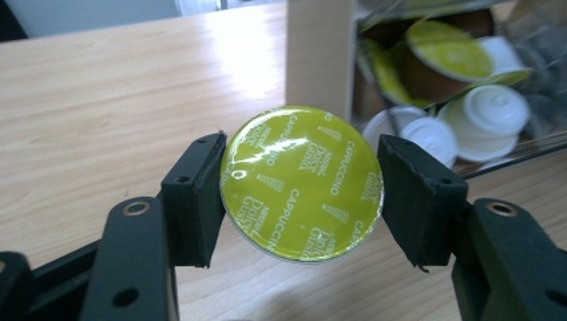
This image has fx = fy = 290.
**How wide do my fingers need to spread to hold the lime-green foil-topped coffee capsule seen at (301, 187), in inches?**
1.8 inches

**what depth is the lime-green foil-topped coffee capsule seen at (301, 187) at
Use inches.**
3.1 inches

